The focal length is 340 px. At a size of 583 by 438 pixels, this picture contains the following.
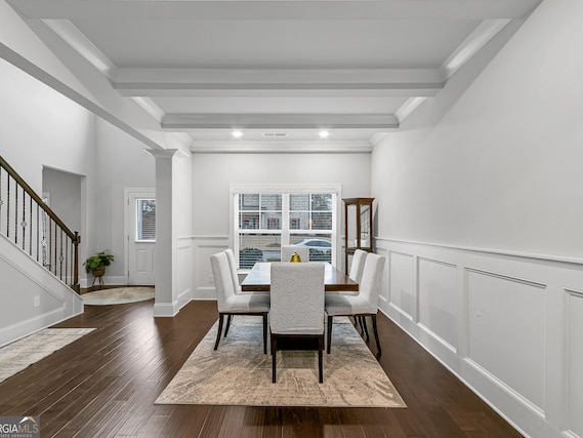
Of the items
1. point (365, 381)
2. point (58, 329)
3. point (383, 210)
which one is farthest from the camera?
point (383, 210)

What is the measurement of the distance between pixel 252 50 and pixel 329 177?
133 inches

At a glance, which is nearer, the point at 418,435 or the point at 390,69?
the point at 418,435

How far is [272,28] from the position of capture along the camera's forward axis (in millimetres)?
2361

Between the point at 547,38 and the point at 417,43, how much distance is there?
931mm

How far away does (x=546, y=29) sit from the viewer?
1836 millimetres

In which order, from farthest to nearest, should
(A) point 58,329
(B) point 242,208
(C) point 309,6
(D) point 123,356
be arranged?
(B) point 242,208
(A) point 58,329
(D) point 123,356
(C) point 309,6

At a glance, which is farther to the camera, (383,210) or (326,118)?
(383,210)

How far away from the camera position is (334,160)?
5.85 meters

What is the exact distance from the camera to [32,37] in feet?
7.08

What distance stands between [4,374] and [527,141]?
4.27 metres

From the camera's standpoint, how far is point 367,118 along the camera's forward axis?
4.31 m

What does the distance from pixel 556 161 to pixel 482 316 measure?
4.10 feet

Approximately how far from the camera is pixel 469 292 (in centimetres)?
265

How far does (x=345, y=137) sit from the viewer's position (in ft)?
18.0

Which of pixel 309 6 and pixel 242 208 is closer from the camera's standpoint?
pixel 309 6

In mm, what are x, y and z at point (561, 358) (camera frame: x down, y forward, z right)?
(722, 1732, 1403)

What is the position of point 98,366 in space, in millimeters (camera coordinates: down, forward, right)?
(1314, 3107, -1714)

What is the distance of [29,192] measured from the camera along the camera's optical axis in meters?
4.32

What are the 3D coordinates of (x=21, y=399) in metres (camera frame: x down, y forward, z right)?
(1.29, 2.52, -1.94)

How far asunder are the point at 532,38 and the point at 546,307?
1537 mm

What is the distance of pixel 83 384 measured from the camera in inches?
109

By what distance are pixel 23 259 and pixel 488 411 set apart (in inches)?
188
